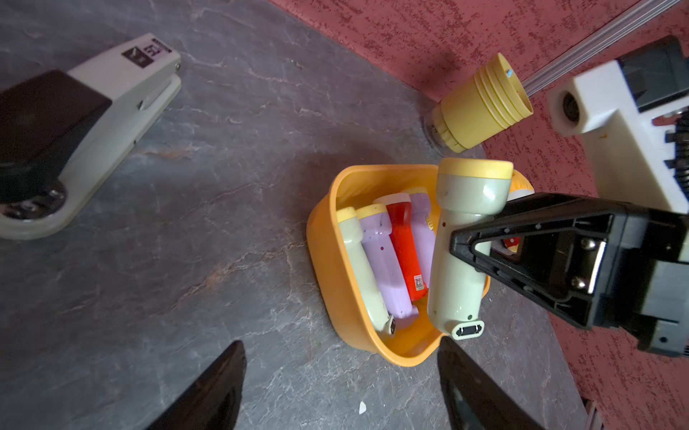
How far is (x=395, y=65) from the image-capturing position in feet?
1.700

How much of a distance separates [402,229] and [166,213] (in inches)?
8.76

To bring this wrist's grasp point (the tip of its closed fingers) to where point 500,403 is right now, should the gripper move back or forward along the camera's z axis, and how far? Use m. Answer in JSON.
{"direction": "back", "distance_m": 0.032}

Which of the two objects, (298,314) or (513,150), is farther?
(513,150)

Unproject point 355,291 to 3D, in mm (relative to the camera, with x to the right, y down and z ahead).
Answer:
(10, 53, 174)

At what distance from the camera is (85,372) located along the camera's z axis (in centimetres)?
13.1

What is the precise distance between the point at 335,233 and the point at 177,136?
0.153m

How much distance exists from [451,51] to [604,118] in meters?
0.471

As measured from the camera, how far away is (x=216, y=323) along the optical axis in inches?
6.87

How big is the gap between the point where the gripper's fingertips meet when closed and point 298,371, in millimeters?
128

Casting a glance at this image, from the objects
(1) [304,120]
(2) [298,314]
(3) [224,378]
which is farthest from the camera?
(1) [304,120]

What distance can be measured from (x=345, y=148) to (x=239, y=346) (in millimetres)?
274

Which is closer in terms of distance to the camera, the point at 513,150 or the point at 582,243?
the point at 582,243

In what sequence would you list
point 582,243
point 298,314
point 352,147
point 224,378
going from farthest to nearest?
point 352,147 > point 298,314 > point 582,243 > point 224,378

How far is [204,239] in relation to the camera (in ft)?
0.617

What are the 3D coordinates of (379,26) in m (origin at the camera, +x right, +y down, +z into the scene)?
(0.068, -0.312, 0.432)

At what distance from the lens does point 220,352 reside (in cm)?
17.0

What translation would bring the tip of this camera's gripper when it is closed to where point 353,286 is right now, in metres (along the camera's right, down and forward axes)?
(0.008, -0.001, 0.080)

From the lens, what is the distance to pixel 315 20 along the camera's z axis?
404 millimetres

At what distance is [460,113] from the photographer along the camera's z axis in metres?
0.440

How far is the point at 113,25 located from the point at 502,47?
2.192ft

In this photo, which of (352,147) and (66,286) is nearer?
(66,286)

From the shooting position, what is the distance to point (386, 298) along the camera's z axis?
9.36 inches

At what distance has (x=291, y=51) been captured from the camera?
32.8cm

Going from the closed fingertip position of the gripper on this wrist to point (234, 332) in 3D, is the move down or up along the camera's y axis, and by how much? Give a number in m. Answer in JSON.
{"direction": "down", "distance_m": 0.033}

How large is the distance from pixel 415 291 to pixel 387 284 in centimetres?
4.7

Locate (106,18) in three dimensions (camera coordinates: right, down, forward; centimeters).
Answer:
(-19.4, -15.0, 19.9)
